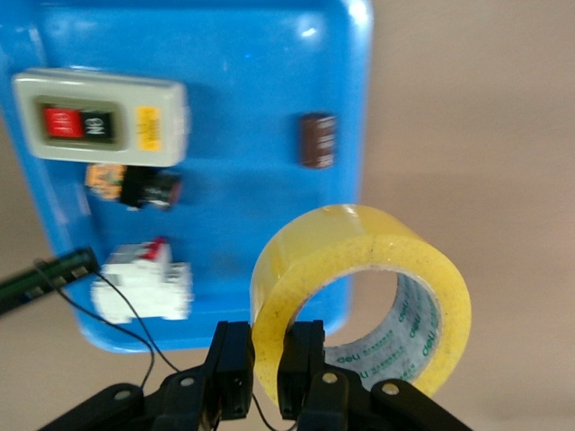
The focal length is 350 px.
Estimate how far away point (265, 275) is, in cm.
14.0
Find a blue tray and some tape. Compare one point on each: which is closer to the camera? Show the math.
Blue tray: at (260, 63), depth: about 27.3 cm
Tape: at (336, 241), depth: about 12.4 cm
Depths: 12.4 < 27.3
Closer to the camera: tape
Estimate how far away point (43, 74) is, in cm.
22.0
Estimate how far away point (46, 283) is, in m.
0.262
